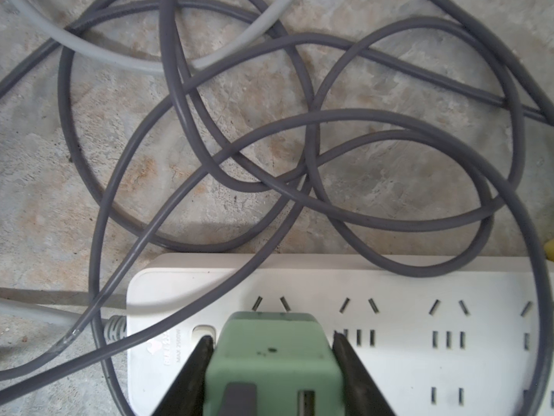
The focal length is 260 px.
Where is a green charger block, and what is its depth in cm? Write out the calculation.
Location: (273, 352)
Endpoints: (209, 363), (337, 363)
Apparent span = 337 - 209 = 128 px
Physical span ≈ 3.7 cm
Depth = focal length · physical span / apparent span = 260 · 3.7 / 128 = 7.5 cm
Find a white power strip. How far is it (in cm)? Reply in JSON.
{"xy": [442, 336], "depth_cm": 12.4}
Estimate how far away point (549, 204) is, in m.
0.149
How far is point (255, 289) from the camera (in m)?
0.127
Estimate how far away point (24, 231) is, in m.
0.159
